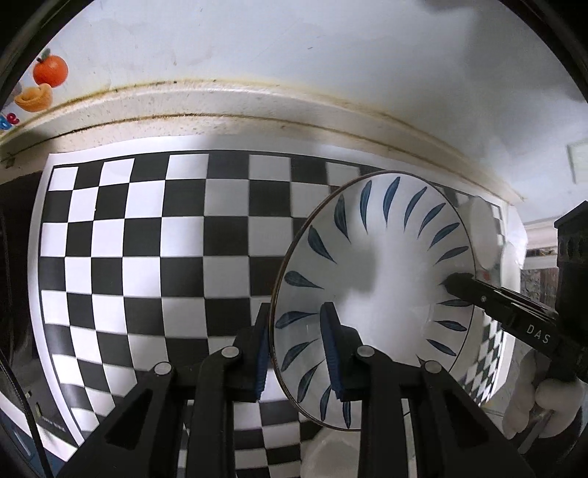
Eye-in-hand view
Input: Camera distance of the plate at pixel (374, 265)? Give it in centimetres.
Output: The camera is separated from the plate at pixel (374, 265) by 14.7 cm.
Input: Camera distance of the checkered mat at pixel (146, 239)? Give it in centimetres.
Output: The camera is separated from the checkered mat at pixel (146, 239) by 18.2 cm.
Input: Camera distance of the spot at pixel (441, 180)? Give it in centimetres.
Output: The camera is separated from the spot at pixel (441, 180) by 30.6 cm.
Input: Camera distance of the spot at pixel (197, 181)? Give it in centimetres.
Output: The camera is separated from the spot at pixel (197, 181) by 20.1 cm.
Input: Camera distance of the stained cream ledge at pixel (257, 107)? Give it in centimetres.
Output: The camera is separated from the stained cream ledge at pixel (257, 107) by 21.3 cm.
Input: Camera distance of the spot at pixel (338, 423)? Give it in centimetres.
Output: The camera is separated from the spot at pixel (338, 423) by 11.8 cm.
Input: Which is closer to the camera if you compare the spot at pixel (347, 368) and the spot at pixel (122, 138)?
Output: Of the spot at pixel (347, 368) and the spot at pixel (122, 138), the one in front from the camera's view is the spot at pixel (347, 368).
